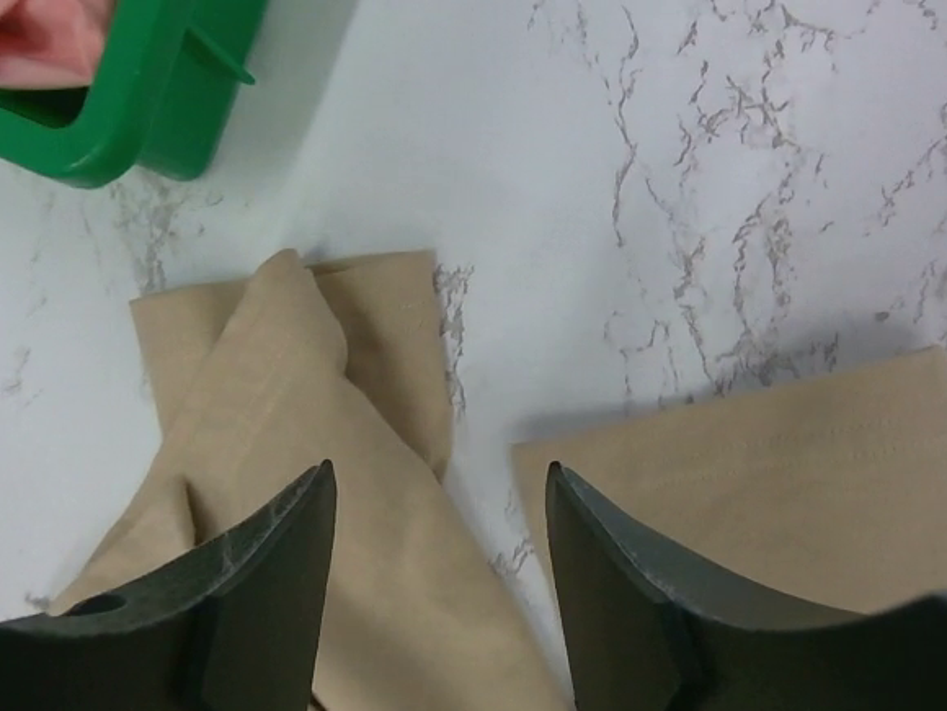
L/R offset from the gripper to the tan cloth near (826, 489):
Right by 11.2 cm.
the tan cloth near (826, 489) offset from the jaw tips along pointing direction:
1.6 cm.
